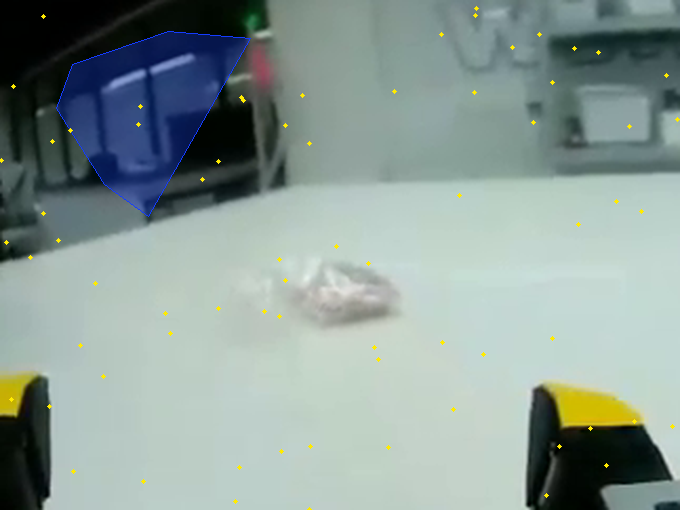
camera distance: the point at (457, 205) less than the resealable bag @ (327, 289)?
no
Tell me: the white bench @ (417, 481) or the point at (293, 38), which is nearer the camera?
The white bench @ (417, 481), by the look of it.
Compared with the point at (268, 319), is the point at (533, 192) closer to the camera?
no
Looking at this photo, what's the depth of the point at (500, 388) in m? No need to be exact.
Close to 0.22 metres.
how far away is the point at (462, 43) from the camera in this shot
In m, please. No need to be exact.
Maybe 2.44 metres.
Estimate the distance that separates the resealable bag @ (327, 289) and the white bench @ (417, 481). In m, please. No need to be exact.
0.19 metres
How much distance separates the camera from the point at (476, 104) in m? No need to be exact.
1.23 metres from the camera.
